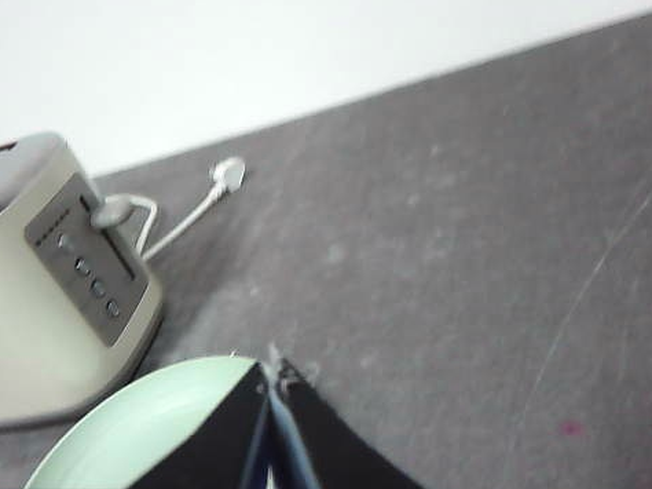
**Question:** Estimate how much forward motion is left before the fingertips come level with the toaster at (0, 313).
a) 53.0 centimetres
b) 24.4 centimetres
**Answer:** b

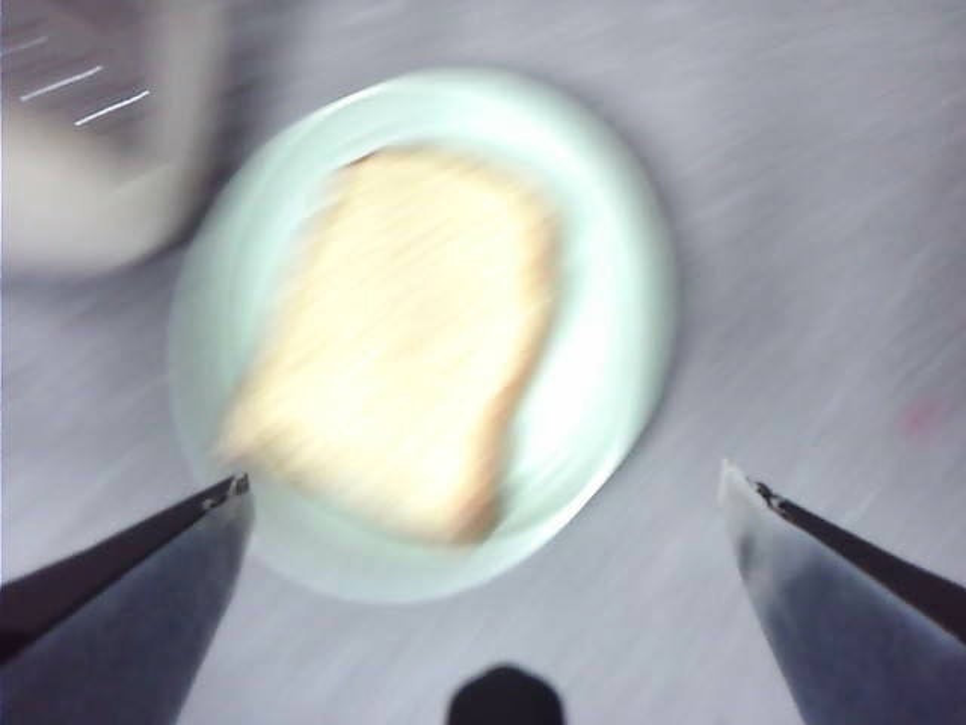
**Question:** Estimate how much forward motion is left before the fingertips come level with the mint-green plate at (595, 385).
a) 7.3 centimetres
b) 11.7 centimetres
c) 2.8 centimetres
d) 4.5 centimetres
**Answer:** b

